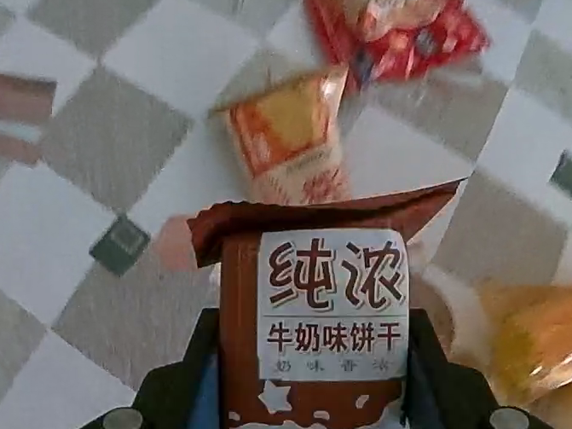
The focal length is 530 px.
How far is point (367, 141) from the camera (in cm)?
26.5
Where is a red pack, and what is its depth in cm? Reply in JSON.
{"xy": [389, 22], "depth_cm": 26.1}
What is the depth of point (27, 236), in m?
0.221
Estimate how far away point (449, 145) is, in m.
0.272
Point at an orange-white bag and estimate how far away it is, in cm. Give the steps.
Position in the image: (295, 133)
Endpoints: (231, 137), (340, 134)
Apparent span = √((340 - 231)² + (137 - 134)²) = 109 px
Actual span ≈ 4.8 cm
Distance from the camera = focal length × actual span / apparent span = 530 × 4.8 / 109 = 23.3 cm
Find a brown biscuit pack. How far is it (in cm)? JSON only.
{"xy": [320, 355], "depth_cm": 9.7}
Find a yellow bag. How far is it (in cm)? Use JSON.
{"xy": [568, 321], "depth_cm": 19.8}
